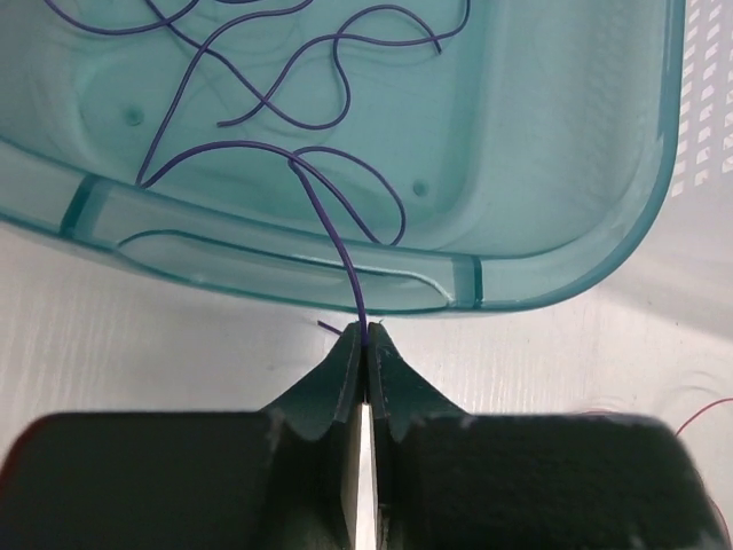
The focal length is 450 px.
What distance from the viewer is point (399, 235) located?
0.698ft

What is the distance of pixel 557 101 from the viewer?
0.701ft

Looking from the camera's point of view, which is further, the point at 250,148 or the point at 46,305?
the point at 250,148

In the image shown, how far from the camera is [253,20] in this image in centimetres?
20.0

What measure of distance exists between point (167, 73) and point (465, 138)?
0.141m

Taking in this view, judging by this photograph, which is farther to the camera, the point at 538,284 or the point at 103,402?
the point at 103,402

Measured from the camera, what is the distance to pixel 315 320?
0.196 m

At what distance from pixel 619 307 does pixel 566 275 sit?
13.9cm

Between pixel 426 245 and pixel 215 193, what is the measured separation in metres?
0.098

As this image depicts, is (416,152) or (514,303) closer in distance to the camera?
(514,303)

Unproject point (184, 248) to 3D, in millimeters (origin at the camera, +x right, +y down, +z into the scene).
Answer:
(-43, -8, 106)

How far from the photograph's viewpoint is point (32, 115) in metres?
0.169

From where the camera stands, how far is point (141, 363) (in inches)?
6.78

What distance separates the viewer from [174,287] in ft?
0.588

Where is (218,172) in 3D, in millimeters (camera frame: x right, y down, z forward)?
(-64, -46, 189)

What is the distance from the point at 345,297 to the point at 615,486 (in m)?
0.096

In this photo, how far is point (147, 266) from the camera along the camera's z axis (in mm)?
107
